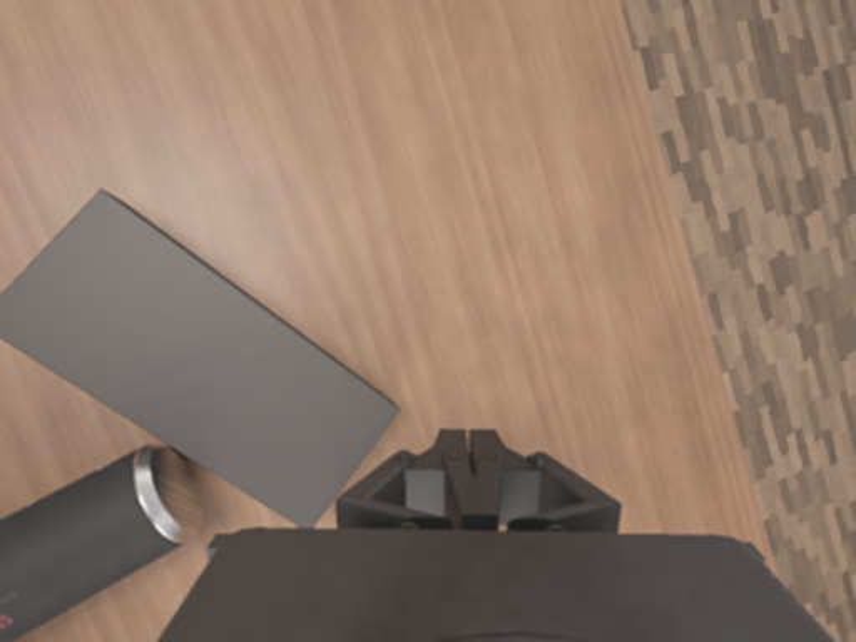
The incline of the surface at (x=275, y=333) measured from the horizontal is 1 degree.
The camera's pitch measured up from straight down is 14 degrees.
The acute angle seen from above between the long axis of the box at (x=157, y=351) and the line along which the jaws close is 38 degrees.
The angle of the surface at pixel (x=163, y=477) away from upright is 0 degrees.
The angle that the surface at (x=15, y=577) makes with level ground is 8 degrees.
